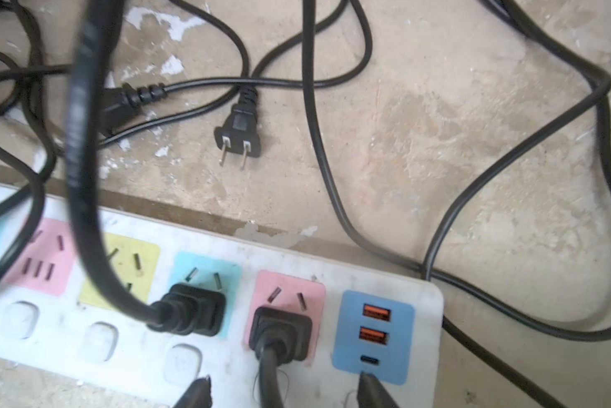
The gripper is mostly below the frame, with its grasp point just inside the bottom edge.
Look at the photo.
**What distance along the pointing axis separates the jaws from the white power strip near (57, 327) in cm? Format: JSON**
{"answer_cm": 3.9}

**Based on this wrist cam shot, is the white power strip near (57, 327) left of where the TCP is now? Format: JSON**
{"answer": true}

